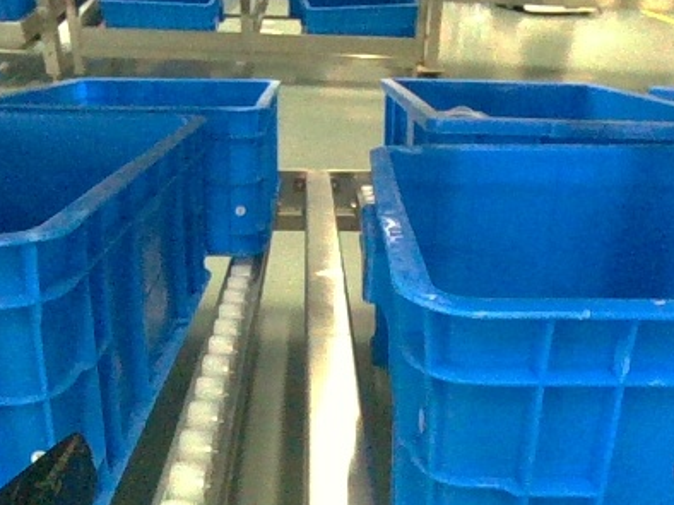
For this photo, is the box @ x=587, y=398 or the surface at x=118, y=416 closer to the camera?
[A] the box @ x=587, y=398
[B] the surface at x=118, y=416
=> A
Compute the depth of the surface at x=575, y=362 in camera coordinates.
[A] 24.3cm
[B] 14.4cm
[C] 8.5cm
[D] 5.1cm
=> A
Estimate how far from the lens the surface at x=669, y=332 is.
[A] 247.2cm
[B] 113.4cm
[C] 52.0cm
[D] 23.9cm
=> D
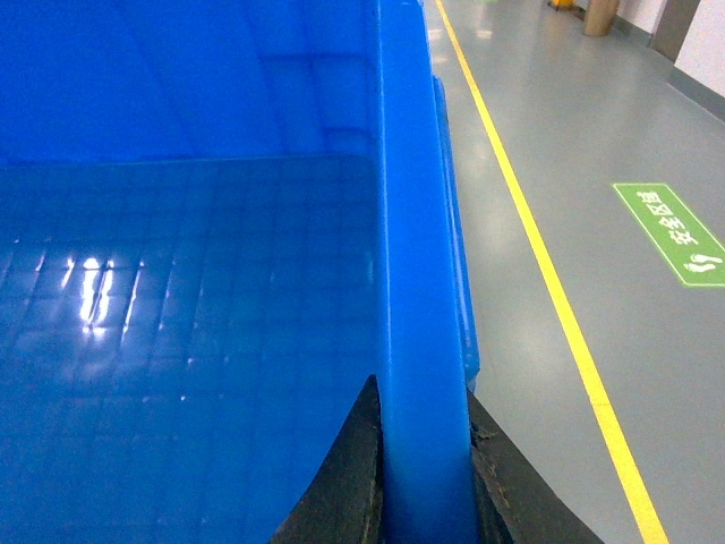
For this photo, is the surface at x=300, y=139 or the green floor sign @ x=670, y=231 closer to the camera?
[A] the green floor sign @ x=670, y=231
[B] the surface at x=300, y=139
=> B
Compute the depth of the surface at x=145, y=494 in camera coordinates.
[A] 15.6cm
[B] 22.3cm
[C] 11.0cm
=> B
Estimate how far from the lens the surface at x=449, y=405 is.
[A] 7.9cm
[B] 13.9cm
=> A
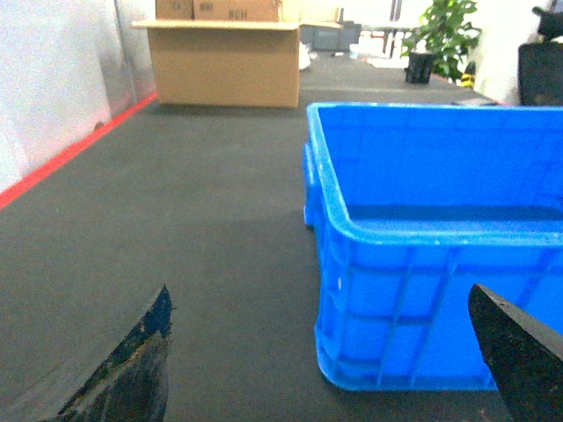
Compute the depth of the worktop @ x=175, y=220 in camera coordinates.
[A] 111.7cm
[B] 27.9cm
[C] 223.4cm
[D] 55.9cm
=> D
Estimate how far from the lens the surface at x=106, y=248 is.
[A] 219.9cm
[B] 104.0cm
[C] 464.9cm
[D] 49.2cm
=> D
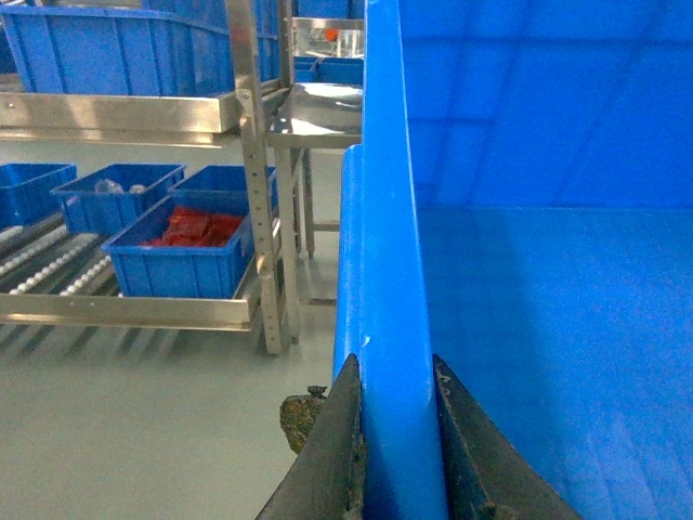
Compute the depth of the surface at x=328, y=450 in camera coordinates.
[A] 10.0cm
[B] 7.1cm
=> B
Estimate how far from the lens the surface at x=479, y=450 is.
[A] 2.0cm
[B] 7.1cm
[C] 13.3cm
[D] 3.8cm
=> B
